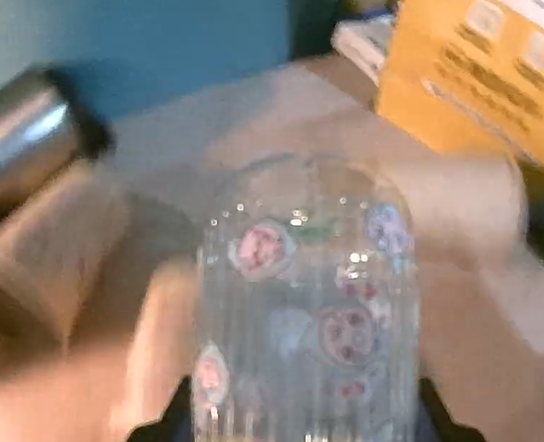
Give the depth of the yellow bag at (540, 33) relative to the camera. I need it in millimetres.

Approx. 208 mm.

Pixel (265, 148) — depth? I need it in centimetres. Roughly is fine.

Approx. 33 cm.

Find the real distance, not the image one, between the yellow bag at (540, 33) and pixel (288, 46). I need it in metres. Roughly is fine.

Approx. 0.23 m.

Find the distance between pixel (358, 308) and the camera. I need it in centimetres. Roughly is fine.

Approx. 9 cm.

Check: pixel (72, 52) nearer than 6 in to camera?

No.

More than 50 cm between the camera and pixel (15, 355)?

No.

